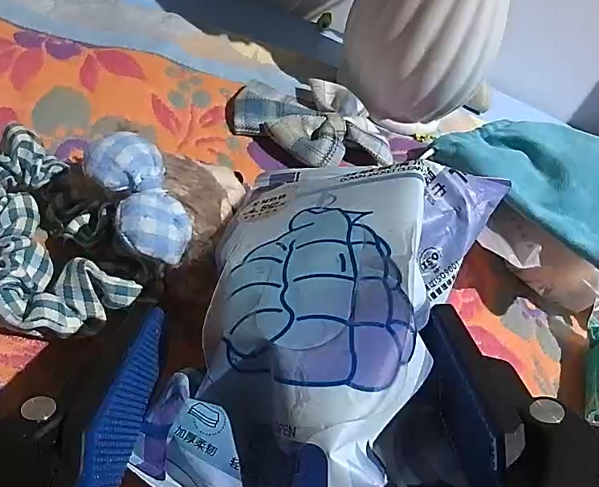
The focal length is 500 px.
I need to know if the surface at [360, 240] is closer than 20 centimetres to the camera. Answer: Yes.
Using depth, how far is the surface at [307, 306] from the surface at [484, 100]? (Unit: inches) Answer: They're about 12.6 inches apart.
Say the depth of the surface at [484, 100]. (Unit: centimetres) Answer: 35.5 centimetres from the camera.
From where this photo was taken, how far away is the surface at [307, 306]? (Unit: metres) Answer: That's 0.097 metres.
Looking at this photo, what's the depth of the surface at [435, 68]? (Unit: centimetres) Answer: It's roughly 24.4 centimetres from the lens.
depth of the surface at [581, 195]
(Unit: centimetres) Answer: The surface at [581, 195] sits about 21.0 centimetres away.
